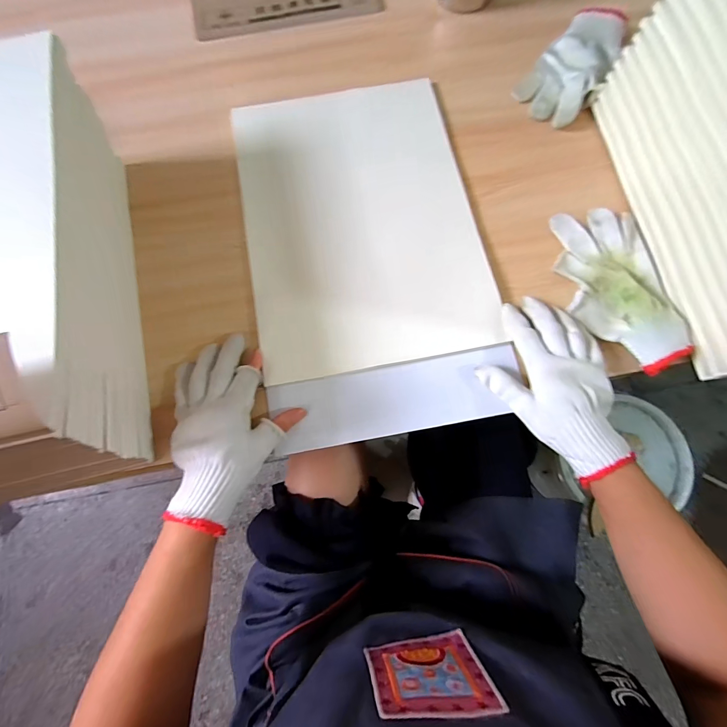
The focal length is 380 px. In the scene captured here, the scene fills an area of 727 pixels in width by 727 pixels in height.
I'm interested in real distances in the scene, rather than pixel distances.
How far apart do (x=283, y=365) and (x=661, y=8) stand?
0.528 meters

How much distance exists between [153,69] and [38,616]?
1.399 meters

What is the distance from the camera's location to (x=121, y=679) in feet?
0.929

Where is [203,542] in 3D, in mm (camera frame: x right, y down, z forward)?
(-135, 151, 318)

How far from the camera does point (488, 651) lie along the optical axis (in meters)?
0.287

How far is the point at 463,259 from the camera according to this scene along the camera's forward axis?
16.82 inches

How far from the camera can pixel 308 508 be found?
461 millimetres

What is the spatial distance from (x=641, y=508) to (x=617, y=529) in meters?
0.033

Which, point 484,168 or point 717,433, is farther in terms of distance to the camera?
point 717,433

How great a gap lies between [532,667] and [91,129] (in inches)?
24.56

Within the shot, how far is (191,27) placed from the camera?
0.528 m

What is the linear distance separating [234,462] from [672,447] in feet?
2.616

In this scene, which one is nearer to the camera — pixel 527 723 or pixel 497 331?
pixel 527 723

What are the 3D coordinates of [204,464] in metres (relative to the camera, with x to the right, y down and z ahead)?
(-0.137, 0.087, 0.323)

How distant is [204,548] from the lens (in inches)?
12.60

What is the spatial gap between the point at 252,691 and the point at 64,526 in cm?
105.5

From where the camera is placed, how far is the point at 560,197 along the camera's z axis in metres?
0.447

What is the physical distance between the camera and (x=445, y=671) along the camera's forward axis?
26.6cm

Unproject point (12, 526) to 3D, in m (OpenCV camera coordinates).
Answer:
(-1.060, 0.491, 1.140)

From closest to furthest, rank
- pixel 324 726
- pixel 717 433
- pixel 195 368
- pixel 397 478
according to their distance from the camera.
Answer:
pixel 324 726 < pixel 195 368 < pixel 397 478 < pixel 717 433

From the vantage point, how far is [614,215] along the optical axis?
0.431 m

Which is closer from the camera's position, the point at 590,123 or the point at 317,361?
the point at 317,361

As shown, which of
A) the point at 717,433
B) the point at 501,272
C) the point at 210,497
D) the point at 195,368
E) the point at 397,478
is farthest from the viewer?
the point at 717,433
